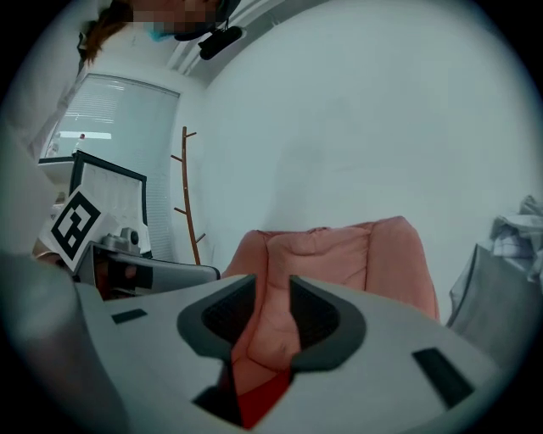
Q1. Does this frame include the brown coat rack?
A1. yep

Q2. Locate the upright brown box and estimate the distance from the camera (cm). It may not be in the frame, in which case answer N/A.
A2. N/A

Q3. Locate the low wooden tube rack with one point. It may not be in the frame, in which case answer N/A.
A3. N/A

